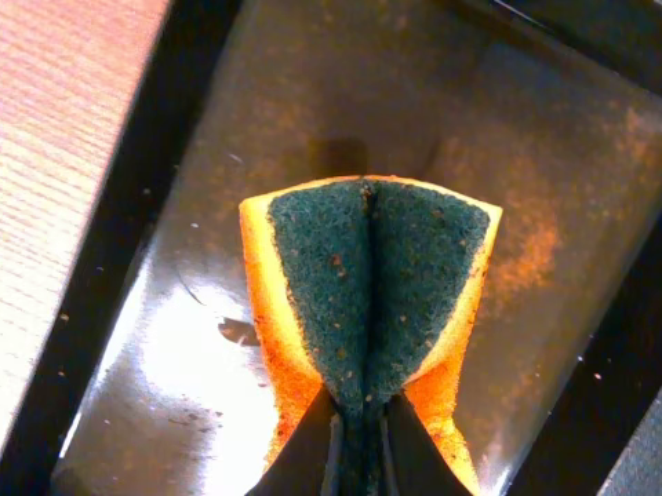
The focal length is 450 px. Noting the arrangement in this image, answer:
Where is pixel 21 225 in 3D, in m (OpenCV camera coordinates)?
(-0.112, -0.008, 0.168)

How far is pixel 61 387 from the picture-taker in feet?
0.538

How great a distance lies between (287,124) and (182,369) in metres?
0.101

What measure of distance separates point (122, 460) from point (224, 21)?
171 mm

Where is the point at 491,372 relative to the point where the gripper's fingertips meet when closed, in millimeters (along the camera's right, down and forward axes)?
(61, 17, 84)

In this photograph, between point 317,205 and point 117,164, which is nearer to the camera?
point 317,205

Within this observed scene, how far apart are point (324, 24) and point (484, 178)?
0.262 ft

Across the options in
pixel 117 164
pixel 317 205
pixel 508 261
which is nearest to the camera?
pixel 317 205

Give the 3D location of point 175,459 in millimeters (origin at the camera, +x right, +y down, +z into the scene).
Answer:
(-62, 85, 183)

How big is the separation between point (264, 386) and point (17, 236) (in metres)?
0.106

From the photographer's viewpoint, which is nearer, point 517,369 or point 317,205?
point 317,205

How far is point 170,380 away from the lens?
17.7cm

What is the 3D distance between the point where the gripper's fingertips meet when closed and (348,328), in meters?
0.023

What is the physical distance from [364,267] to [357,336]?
0.043 ft

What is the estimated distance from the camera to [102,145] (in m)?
0.164

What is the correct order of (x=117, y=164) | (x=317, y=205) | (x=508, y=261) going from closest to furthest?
(x=317, y=205)
(x=117, y=164)
(x=508, y=261)

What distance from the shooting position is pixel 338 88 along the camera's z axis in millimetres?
159

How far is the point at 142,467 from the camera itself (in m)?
0.183

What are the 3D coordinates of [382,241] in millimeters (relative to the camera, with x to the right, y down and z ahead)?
(10, -1, 87)

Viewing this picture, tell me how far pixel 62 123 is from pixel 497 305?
0.174 metres

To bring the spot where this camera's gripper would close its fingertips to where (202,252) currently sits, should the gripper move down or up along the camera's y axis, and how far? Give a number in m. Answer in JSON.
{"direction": "up", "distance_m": 0.032}

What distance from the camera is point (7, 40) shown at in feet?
0.515

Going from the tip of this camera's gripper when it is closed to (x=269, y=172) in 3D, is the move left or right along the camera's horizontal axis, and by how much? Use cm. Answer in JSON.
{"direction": "left", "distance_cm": 2.7}

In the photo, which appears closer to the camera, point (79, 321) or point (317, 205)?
point (317, 205)

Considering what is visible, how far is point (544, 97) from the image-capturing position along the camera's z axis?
0.161 m

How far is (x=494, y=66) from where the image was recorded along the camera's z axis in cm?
15.9

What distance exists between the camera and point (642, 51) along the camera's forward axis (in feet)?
0.499
